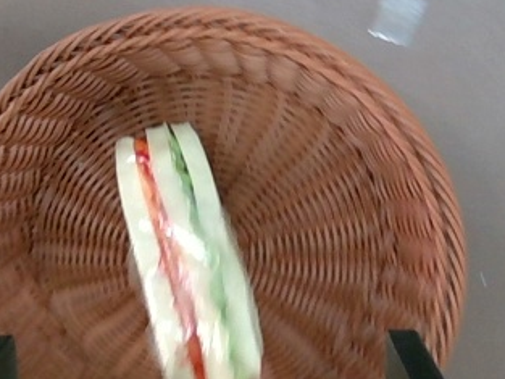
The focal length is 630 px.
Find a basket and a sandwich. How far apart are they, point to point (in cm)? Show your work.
Basket: pixel (368, 184), depth ≈ 38.3 cm
Sandwich: pixel (186, 265), depth ≈ 30.8 cm
Difference in the image plane ≈ 10.9 cm
Depth difference = 38.3 - 30.8 = 7.5 cm
Distance = sqrt(difference in the image plane^2 + depth difference^2) = sqrt(10.9^2 + 7.5^2) = 13.2 cm
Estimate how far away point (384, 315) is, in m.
0.381
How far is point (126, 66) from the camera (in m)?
0.354
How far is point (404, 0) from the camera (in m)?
0.375
